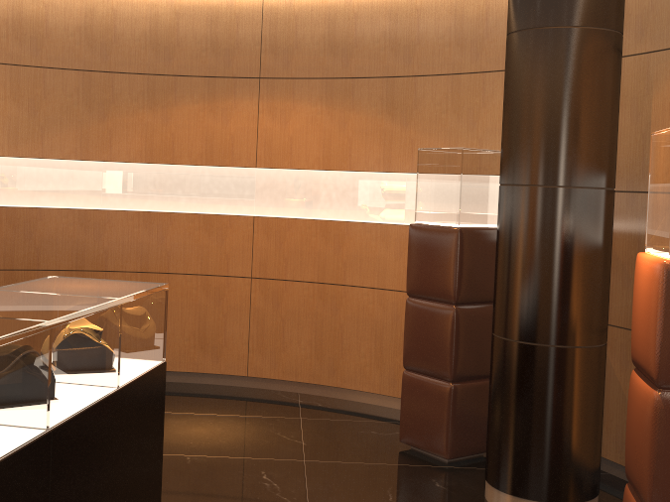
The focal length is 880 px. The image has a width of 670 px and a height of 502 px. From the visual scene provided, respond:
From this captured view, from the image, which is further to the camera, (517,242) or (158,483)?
(517,242)

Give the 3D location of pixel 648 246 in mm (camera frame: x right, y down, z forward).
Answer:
(1291, -21, 3736)

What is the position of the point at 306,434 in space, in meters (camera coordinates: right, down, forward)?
(-0.20, 1.27, 6.17)

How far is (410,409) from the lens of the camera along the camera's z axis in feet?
19.3

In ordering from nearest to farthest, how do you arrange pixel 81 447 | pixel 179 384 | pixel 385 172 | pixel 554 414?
pixel 81 447 → pixel 554 414 → pixel 385 172 → pixel 179 384

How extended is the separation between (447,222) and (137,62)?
3.14 meters

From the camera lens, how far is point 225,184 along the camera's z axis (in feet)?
24.0

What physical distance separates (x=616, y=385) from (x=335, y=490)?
1877mm

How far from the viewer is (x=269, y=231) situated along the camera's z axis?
7287 mm

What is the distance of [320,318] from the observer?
7.22 metres

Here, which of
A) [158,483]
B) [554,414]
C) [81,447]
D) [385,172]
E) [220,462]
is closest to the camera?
[81,447]

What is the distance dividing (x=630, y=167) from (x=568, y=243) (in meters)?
1.07

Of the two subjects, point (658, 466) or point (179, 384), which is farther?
point (179, 384)

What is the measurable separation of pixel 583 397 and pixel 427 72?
9.62 ft

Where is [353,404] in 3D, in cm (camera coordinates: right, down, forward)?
(15, 122, 709)

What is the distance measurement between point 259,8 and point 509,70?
118 inches

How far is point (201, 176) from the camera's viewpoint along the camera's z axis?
24.0 feet

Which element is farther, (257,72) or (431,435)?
(257,72)

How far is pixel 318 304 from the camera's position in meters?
7.21

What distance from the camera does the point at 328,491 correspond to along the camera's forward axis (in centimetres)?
505

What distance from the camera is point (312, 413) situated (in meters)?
6.74

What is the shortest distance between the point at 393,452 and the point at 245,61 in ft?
11.1

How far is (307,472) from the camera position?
17.6 ft
